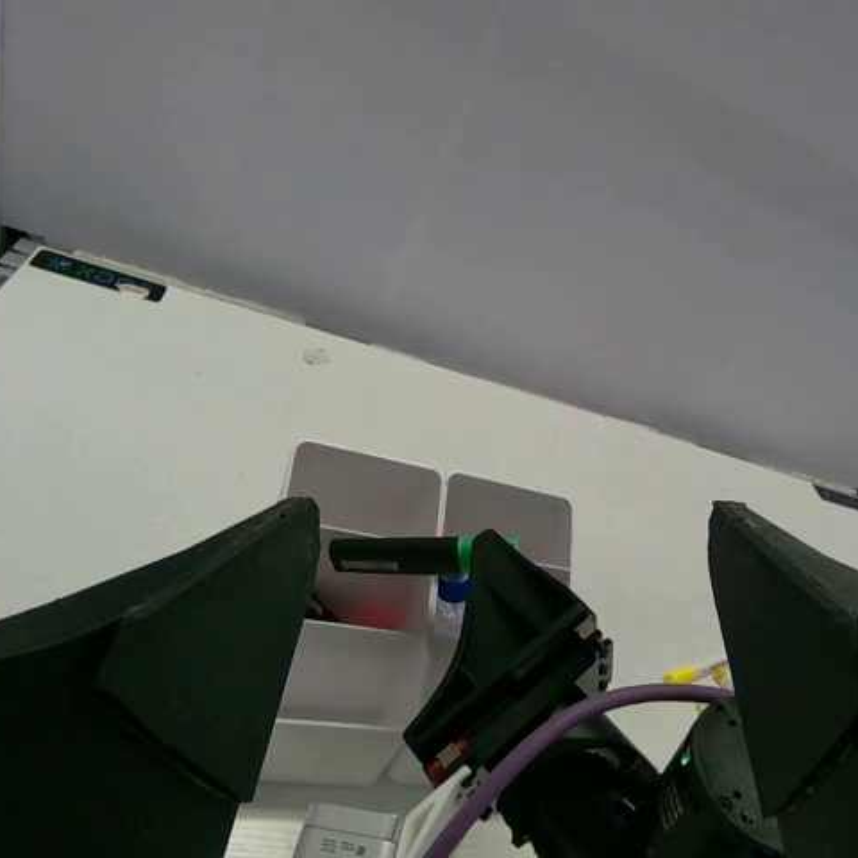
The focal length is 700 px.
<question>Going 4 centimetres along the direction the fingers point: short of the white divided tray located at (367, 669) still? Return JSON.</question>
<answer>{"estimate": true}</answer>
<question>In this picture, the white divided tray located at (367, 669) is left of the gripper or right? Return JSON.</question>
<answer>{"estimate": "left"}</answer>
